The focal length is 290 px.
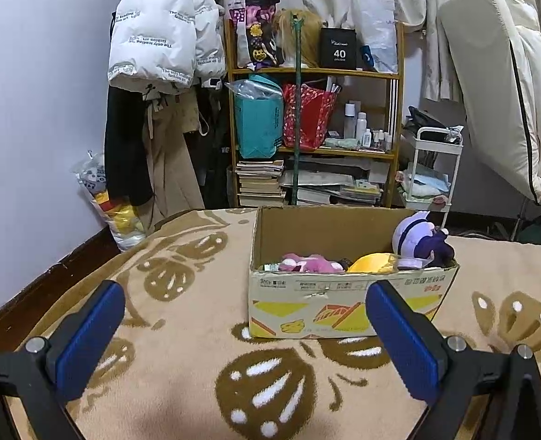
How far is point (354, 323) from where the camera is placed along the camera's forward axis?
0.310 metres

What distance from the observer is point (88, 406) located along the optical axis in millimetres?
217

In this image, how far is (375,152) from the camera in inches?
42.52

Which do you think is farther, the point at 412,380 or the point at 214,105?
the point at 214,105

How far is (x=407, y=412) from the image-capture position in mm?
231

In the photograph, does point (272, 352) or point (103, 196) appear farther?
point (103, 196)

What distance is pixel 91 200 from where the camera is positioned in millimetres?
1031

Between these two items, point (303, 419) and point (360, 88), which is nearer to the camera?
point (303, 419)

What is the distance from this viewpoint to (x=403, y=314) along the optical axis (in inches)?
3.34

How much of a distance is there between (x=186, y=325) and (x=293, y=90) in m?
0.935

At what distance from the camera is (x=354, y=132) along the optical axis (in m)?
1.142

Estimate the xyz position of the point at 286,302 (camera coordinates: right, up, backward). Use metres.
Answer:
(0.018, -0.085, -0.288)

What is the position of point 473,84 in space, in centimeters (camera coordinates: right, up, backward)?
(79.8, 49.4, -80.4)

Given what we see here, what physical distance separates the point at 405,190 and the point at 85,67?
4.624 feet

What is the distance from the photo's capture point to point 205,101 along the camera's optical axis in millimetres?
1178

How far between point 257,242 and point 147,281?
212 millimetres

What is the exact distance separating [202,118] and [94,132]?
1.625 feet
